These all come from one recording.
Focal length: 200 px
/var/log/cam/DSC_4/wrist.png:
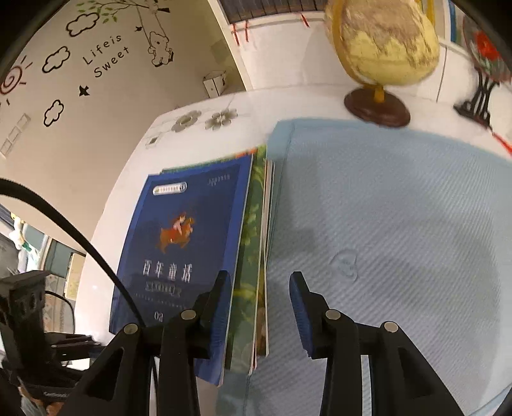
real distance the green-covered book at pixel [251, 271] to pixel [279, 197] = 0.111 meters
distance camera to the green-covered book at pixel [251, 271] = 0.156 meters
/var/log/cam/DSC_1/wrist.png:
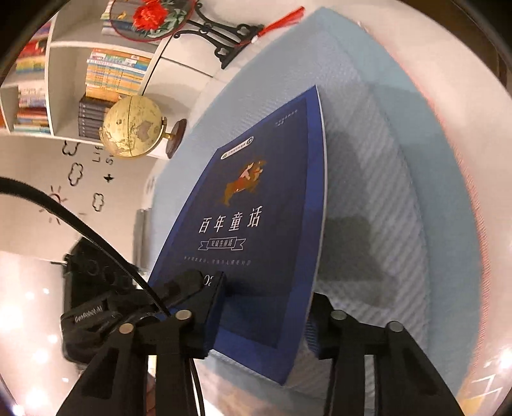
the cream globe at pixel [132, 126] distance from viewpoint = 0.397 meters
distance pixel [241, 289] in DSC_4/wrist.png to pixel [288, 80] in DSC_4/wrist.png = 0.445 meters
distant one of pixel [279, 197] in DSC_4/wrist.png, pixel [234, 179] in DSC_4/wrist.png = Pixel [279, 197] in DSC_4/wrist.png
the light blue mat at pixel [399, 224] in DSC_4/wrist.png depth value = 0.184 meters
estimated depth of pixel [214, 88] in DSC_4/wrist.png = 1.809 meters
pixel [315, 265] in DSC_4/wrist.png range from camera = 0.192 meters
